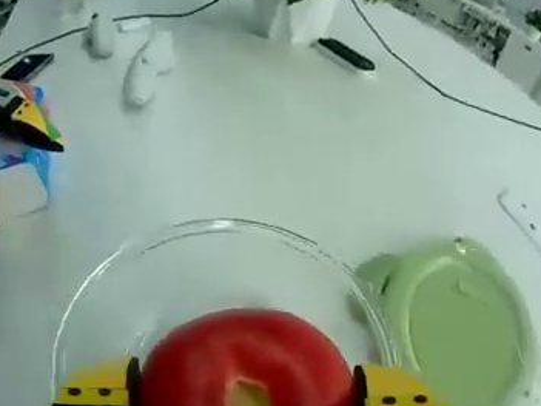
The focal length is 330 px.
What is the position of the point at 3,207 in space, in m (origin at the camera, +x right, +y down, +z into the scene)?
(-0.230, 0.003, 0.213)

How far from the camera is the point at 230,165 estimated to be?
12.01 inches

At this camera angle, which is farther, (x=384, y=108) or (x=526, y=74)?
(x=526, y=74)

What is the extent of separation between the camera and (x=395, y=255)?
26.6cm

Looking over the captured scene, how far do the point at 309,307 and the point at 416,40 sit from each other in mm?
784

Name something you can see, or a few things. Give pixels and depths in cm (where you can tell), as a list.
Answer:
- pale green lid (458, 328): 21.6 cm
- clear glass container (111, 295)
- cable (492, 113)
- black remote (342, 56): 49.5 cm

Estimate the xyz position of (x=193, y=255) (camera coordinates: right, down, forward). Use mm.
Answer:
(-58, 39, 238)

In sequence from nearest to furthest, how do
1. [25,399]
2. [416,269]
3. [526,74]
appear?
[25,399], [416,269], [526,74]

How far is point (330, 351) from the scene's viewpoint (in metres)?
0.086

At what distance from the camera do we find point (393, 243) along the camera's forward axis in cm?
27.5

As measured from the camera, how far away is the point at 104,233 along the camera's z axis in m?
0.237

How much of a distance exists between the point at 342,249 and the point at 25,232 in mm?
272

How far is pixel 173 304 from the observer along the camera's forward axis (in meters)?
0.210

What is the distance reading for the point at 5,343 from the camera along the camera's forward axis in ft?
0.525

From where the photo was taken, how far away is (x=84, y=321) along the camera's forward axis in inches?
7.41

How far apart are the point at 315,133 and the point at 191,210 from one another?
0.171 metres

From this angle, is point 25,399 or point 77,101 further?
point 77,101

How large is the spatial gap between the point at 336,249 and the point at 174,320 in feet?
0.454
